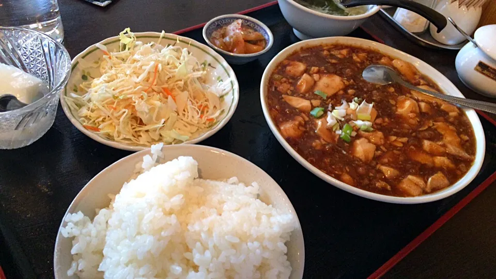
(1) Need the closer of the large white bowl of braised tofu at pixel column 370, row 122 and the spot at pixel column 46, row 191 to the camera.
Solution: The spot at pixel column 46, row 191.
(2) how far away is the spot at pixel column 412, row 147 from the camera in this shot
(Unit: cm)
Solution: 37.8 cm.
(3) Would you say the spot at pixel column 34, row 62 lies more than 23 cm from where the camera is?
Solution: Yes.
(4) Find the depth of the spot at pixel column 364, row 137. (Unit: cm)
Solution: 37.8 cm.
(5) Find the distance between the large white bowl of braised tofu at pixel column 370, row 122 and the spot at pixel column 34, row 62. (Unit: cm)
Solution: 30.5 cm.
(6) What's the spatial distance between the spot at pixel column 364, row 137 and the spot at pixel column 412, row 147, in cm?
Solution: 4.4 cm.
